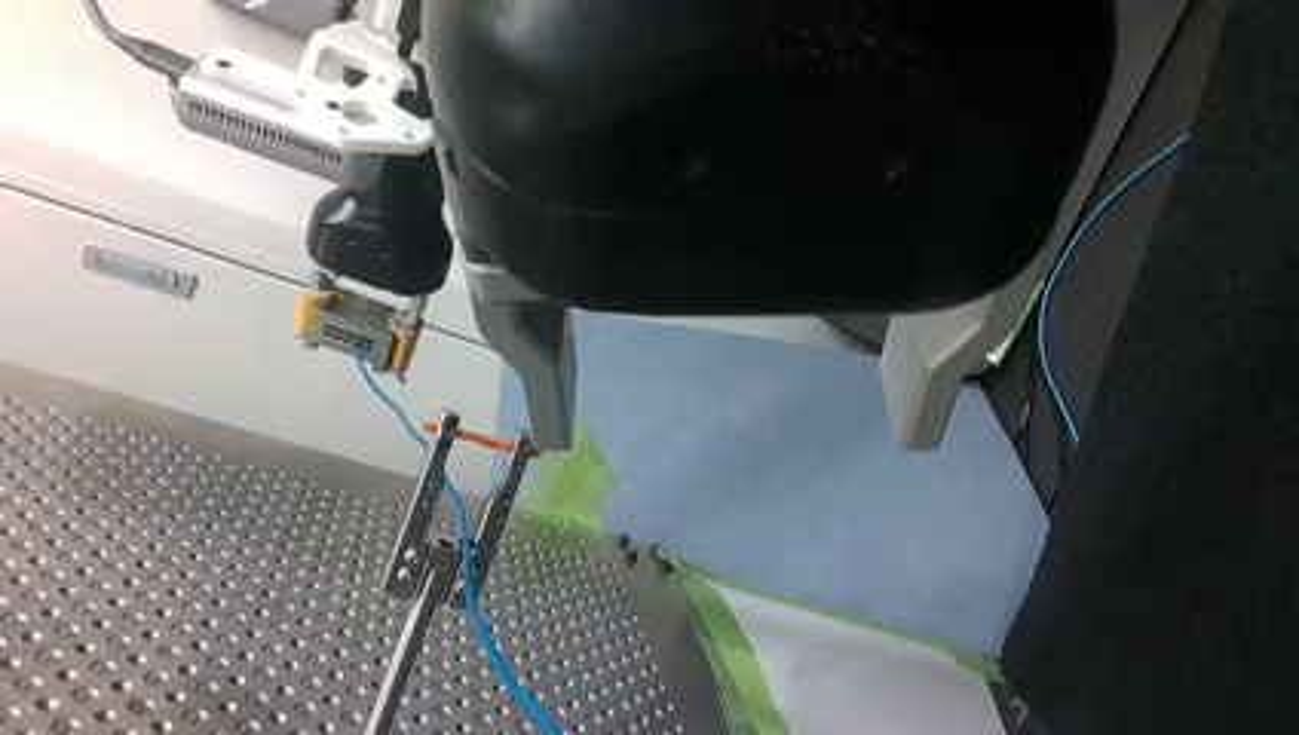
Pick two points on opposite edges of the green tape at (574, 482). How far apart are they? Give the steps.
Real span: about 6.5 cm
Edges: (539, 467), (613, 488)
Span in the image = sqrt((613 - 539)^2 + (488 - 467)^2) = 77 px
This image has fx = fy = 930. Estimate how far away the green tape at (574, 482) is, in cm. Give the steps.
Distance from the camera = focal length * real span / span in the image = 930 * 6.5 / 77 = 78.5 cm
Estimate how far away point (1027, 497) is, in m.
1.121
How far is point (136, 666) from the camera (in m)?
0.385
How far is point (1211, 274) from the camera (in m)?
0.737
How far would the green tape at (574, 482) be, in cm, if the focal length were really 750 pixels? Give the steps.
Distance from the camera = focal length * real span / span in the image = 750 * 6.5 / 77 = 63.3 cm
